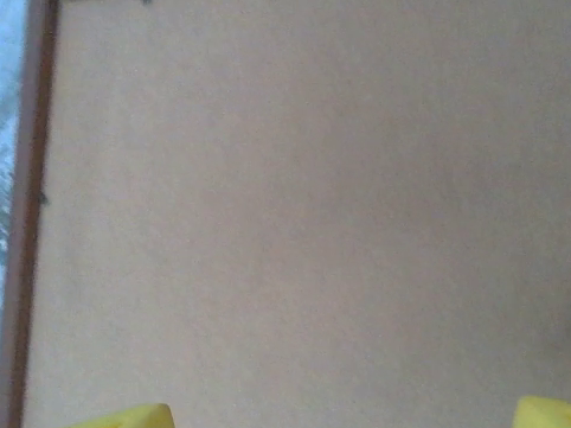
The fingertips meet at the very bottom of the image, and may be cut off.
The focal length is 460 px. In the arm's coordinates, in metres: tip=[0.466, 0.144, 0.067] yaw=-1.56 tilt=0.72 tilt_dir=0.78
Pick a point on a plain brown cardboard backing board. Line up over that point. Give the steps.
Plain brown cardboard backing board: pixel (369, 204)
Going straight down, the gripper lands at: (429, 373)
Offset right in the image ≈ -0.017 m
Offset up in the image ≈ 0.051 m
Image right, in the arm's axes = (cos(yaw), sin(yaw)) = (cos(-1.56), sin(-1.56)) = (0.011, -1.000)
Image up, in the arm's axes = (-sin(yaw), cos(yaw)) = (1.000, 0.011)
Move = offset right × image right + offset up × image up = -0.017 × (0.011, -1.000) + 0.051 × (1.000, 0.011) = (0.051, 0.018) m
New position = tip + move = (0.466, 0.144) + (0.051, 0.018) = (0.517, 0.162) m
Distance to move = √(0.051² + 0.018²) = 0.054 m
Lined up before the move (within 0.02 m)? 0.054 ≥ 0.02, so no
